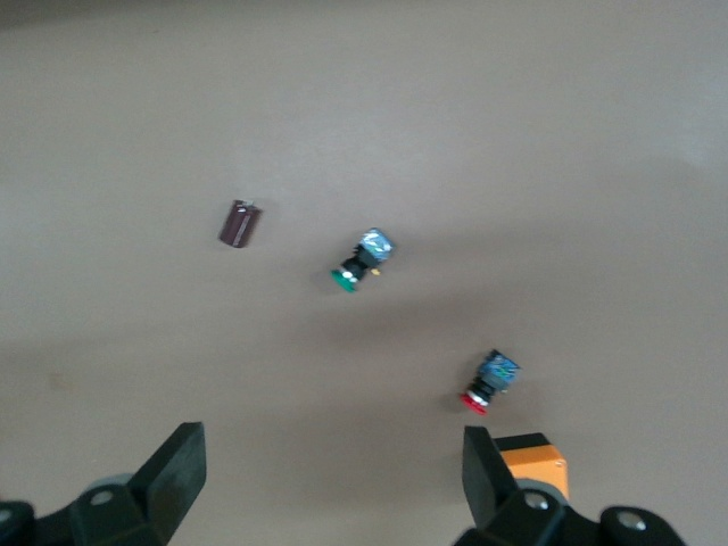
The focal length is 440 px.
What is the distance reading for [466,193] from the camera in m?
0.530

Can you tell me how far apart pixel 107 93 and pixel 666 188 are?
0.675m

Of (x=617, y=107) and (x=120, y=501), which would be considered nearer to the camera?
(x=120, y=501)

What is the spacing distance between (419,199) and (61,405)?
0.532m

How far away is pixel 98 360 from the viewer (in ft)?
1.836

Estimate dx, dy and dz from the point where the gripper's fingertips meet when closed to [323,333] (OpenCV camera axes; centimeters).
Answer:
(-4.4, 1.5, 39.3)

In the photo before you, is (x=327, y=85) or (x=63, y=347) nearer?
(x=327, y=85)

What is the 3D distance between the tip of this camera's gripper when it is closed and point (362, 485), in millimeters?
484

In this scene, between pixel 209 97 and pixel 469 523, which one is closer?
pixel 209 97

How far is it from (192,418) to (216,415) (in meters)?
0.032

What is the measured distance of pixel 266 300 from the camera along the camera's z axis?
21.61 inches

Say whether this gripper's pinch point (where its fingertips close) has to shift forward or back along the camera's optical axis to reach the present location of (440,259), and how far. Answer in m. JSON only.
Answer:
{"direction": "forward", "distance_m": 0.379}

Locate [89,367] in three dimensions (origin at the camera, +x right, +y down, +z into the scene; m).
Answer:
(-0.357, 0.120, 0.561)

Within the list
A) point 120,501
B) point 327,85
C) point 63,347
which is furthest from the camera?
point 63,347

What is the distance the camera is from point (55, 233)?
1.747 feet

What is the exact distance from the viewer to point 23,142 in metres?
0.515

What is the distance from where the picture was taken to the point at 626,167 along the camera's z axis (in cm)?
52.7

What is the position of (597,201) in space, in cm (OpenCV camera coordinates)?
(28.1, -8.9, 53.3)

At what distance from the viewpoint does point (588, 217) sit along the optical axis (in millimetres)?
536

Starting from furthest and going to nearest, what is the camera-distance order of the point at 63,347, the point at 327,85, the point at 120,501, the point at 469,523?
the point at 469,523, the point at 63,347, the point at 327,85, the point at 120,501

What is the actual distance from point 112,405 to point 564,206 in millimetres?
628

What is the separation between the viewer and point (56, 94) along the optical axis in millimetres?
507

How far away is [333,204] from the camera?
53.0 cm

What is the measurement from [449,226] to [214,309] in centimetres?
30.9

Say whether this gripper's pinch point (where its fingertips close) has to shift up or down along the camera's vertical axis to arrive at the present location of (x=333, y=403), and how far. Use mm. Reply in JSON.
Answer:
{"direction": "down", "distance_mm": 107}

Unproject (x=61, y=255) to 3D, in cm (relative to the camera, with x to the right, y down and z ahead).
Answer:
(-37.6, -2.4, 53.7)

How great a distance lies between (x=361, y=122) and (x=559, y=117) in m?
0.234
